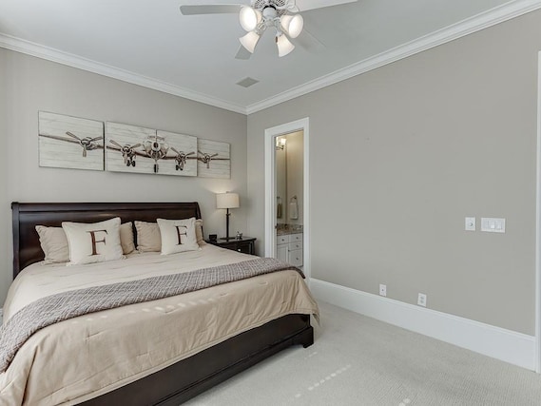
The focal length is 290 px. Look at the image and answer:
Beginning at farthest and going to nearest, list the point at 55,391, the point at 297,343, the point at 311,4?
the point at 297,343 → the point at 311,4 → the point at 55,391

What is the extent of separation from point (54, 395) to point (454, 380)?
2522 millimetres

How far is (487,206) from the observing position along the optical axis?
96.7 inches

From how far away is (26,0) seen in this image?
7.64 ft

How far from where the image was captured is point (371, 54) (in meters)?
3.09

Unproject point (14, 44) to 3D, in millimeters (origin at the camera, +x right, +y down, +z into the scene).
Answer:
(-2544, -1579, 2862)

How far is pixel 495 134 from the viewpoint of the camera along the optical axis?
2410mm

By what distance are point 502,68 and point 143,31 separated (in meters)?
3.20

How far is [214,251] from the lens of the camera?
3.33 metres

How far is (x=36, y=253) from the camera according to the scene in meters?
2.91

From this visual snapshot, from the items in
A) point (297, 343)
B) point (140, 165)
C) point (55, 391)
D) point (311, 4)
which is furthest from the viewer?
point (140, 165)

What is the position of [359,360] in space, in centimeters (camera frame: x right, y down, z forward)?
(74, 131, 236)

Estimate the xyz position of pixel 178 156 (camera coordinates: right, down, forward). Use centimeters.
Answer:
(-130, -65, 402)

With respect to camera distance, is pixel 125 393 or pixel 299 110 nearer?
pixel 125 393

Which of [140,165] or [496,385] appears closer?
[496,385]

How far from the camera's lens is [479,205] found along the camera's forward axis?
2.50 m

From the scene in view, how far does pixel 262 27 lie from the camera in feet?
6.85

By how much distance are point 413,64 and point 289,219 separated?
12.0ft

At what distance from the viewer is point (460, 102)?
260 centimetres

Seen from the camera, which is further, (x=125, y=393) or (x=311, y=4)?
(x=311, y=4)

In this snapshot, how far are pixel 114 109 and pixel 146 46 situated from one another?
38.6 inches

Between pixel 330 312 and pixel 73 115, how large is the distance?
3709mm

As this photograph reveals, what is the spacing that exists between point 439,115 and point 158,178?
341 cm
